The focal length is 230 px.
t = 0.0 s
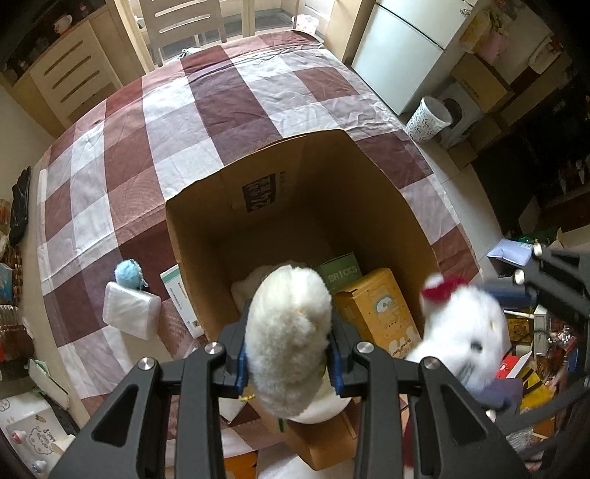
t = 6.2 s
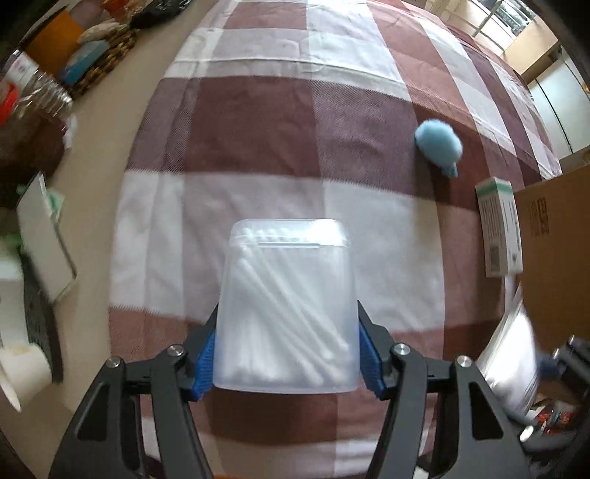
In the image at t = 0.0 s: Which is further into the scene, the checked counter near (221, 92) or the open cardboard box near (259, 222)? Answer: checked counter
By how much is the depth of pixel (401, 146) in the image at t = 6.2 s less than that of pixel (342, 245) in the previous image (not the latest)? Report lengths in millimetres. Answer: 117
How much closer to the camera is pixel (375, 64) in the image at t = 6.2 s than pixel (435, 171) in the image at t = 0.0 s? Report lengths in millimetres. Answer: 1054
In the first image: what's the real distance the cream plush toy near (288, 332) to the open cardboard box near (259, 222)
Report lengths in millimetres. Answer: 216
